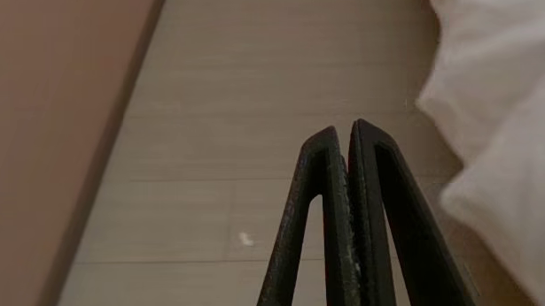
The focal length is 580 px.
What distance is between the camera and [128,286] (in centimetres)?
93.9

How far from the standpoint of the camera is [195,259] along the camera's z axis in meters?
0.968

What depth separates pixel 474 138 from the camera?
0.567m

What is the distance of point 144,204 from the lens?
107.1 cm

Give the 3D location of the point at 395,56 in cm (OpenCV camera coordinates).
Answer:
(29.5, -23.0, 137.8)

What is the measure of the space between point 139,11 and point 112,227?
62.5 centimetres

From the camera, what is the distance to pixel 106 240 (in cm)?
101.2

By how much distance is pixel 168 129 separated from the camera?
1.227 meters

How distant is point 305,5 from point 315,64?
0.289 meters

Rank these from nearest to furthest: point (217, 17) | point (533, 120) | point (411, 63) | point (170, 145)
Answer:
point (533, 120)
point (170, 145)
point (411, 63)
point (217, 17)

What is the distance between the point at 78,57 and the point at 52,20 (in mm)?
109

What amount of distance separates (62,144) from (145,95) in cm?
36.9

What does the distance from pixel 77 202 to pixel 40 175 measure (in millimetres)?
139

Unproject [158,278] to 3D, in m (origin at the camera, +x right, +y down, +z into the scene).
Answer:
(-0.185, 0.205, 0.946)

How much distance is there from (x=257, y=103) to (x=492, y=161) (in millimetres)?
818

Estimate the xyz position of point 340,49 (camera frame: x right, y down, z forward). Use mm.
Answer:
(168, -253, 1414)

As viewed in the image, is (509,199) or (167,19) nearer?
(509,199)

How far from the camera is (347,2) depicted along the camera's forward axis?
1.584 meters

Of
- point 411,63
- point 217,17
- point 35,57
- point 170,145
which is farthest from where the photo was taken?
point 217,17

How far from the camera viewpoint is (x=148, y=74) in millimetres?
1384

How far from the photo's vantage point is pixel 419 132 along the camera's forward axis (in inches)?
46.14

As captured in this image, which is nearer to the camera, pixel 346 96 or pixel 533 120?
pixel 533 120

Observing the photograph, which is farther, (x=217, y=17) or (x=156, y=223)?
(x=217, y=17)
